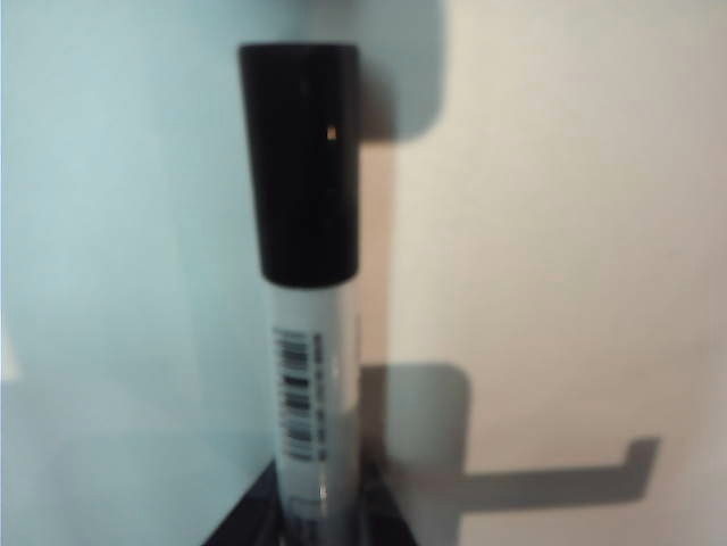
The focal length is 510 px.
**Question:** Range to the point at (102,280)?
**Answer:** 8.4cm

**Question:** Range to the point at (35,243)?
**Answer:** 8.1cm

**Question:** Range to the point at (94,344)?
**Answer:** 8.8cm

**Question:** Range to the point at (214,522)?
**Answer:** 10.6cm

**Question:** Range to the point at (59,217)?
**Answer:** 7.9cm

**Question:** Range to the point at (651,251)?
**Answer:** 9.0cm

